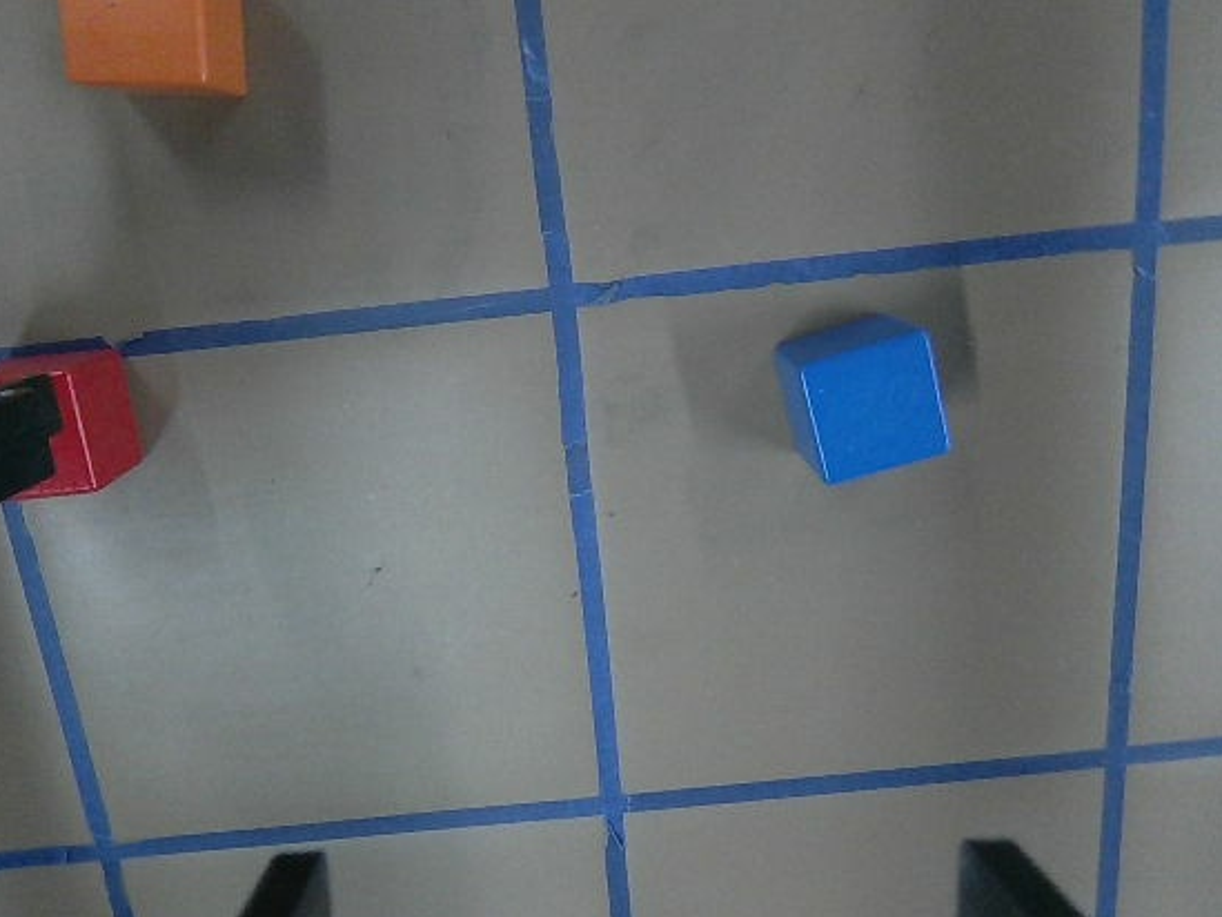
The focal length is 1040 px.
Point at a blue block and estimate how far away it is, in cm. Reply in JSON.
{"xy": [860, 379], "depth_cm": 38.2}
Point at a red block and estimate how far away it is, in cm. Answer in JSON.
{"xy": [99, 441], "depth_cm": 40.1}
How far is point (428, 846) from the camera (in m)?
0.497
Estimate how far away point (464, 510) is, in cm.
44.8
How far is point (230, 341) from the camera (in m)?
0.428
